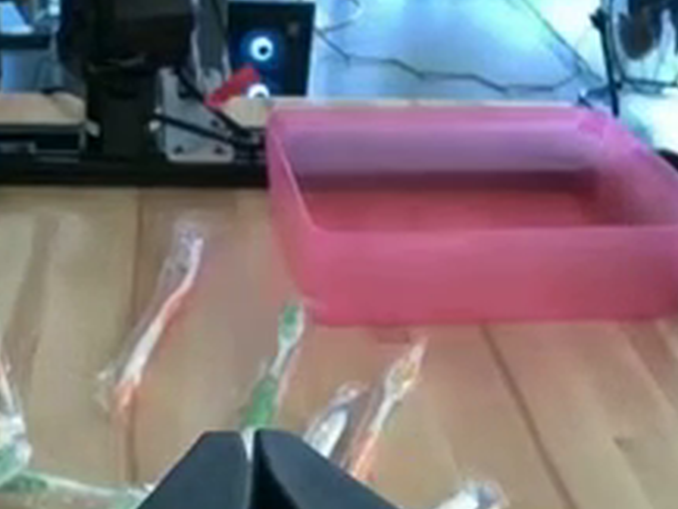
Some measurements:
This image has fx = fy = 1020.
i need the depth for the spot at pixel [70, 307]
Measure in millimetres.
That's 601 mm.
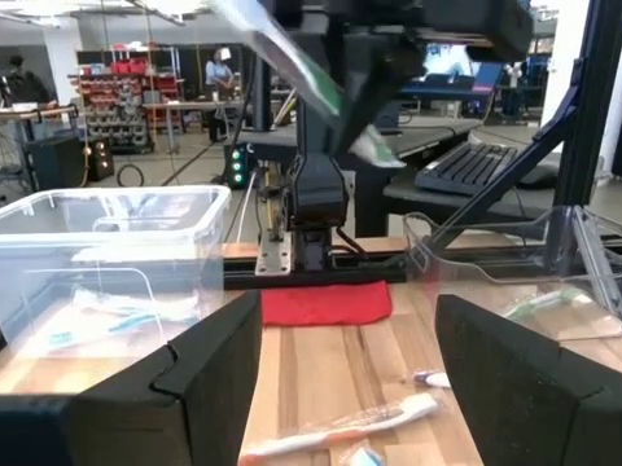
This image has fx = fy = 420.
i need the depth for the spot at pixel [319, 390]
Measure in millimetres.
That's 398 mm.
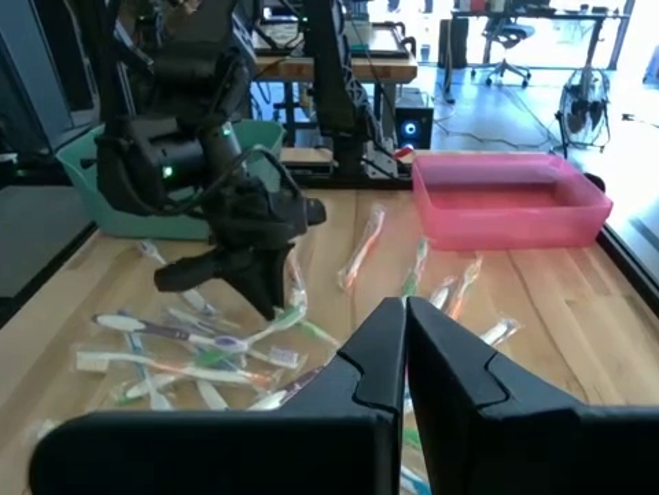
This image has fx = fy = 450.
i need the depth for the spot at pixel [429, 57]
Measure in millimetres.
That's 4440 mm.
